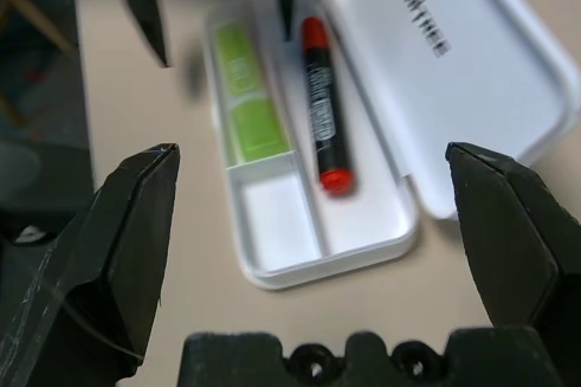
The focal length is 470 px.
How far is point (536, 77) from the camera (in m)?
0.159
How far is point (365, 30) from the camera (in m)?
0.274
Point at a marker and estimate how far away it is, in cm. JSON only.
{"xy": [335, 172], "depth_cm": 22.1}
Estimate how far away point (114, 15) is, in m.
0.359
